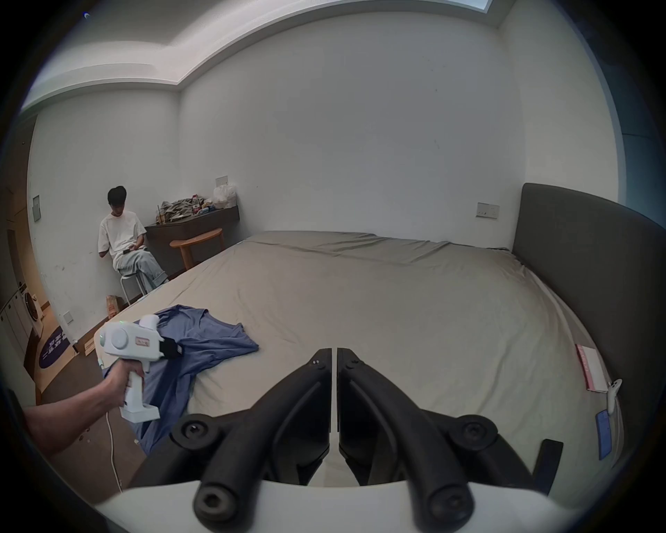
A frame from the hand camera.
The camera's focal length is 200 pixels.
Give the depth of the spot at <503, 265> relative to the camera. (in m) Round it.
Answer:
Roughly 0.86 meters.
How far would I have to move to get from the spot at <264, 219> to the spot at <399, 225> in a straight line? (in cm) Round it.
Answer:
They're about 110 centimeters apart.
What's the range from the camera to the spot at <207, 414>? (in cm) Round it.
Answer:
It's about 29 centimeters away.
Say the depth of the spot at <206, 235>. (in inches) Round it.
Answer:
Depth: 49 inches.
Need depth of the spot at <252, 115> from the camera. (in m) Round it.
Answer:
Approximately 1.24 meters.
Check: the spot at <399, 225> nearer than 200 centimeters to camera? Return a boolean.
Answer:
true
